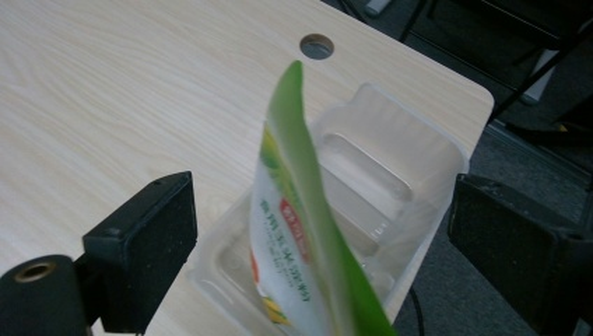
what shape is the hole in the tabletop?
The hole in the tabletop is round.
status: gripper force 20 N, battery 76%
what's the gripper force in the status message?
The gripper force is 20 N.
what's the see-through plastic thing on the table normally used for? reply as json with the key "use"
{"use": "holding or storing items"}
I need to know which is nearer the camera, the surface at (529, 44) or the surface at (197, 154).
Closer: the surface at (197, 154)
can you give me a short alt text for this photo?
A robot gripper's view of a green and white packet over a clear plastic container on a light wood table.
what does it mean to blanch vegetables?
boil briefly, then chill in ice water
